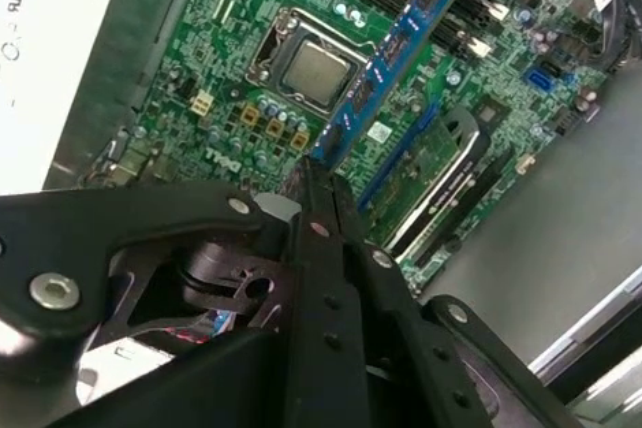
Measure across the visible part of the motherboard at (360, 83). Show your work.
True span: about 24.9 cm
Edge pixels: (177, 22), (547, 145)
Span in the image = sqrt((547 - 177)^2 + (145 - 22)^2) = 390 px
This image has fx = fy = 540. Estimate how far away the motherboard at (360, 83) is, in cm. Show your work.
Depth = focal length * true span / span in the image = 540 * 24.9 / 390 = 34.5 cm
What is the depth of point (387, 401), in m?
0.09
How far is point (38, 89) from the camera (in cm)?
20.6
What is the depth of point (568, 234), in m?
0.31
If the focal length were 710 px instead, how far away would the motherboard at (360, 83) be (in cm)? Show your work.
Depth = focal length * true span / span in the image = 710 * 24.9 / 390 = 45.3 cm
